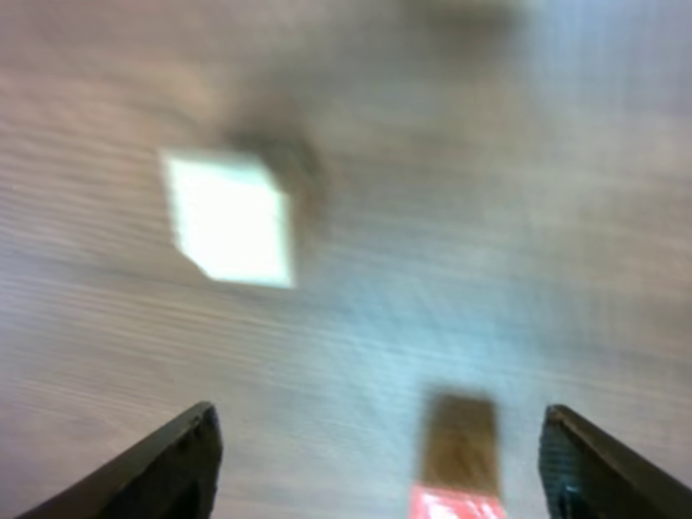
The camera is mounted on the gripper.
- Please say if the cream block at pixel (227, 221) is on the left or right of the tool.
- left
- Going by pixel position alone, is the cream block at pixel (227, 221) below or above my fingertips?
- above
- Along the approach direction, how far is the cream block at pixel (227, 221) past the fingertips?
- ~8.2 centimetres
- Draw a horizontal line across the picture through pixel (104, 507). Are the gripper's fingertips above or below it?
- above
